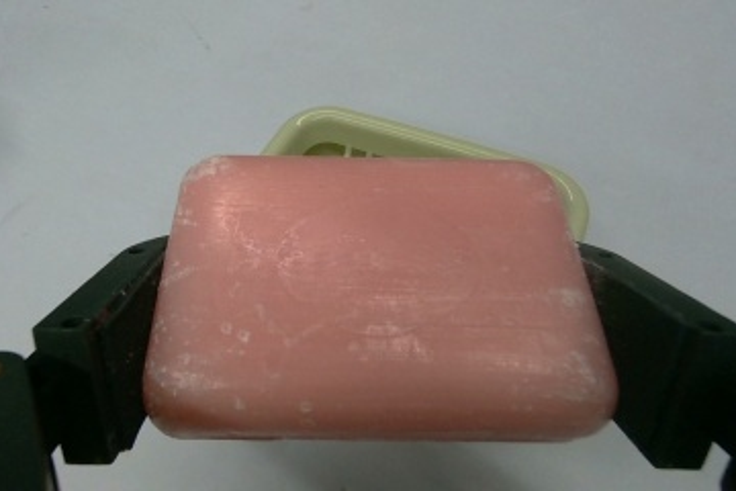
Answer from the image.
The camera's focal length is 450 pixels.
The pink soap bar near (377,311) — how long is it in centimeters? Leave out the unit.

7.1

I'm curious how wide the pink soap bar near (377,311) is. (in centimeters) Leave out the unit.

4.9

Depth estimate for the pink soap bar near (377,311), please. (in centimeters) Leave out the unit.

6.9

